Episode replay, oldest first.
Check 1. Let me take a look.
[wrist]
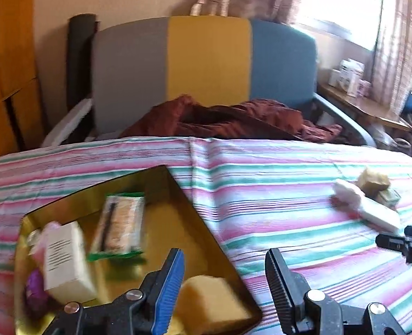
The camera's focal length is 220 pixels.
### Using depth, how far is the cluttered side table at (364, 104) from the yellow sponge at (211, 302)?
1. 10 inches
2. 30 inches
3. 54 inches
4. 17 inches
3.

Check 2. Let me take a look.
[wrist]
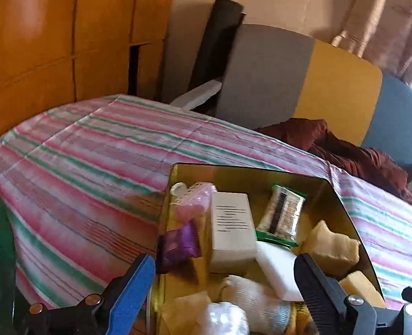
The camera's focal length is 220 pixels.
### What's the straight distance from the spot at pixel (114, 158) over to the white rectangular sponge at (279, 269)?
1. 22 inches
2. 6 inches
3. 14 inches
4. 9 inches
3.

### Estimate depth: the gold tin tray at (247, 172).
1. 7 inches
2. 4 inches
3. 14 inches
3.

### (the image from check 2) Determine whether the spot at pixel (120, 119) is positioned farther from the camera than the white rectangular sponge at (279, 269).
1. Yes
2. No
1.

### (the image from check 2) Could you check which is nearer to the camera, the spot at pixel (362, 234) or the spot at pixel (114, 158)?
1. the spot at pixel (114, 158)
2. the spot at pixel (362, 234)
2.

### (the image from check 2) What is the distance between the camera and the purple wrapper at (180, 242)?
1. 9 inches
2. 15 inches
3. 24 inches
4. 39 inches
1.

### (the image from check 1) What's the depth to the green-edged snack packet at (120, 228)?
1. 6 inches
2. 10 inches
2.

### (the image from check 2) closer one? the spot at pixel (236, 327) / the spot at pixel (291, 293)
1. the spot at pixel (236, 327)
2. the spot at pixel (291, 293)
1.

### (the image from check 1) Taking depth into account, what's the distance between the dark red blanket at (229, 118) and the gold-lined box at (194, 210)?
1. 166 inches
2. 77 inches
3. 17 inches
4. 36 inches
3.

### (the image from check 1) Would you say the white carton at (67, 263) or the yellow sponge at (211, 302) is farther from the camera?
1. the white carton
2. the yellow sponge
1.

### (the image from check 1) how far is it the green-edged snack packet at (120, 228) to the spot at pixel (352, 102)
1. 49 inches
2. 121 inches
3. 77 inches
1.

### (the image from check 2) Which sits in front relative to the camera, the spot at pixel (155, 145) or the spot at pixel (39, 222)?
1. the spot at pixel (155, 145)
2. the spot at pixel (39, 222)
2.

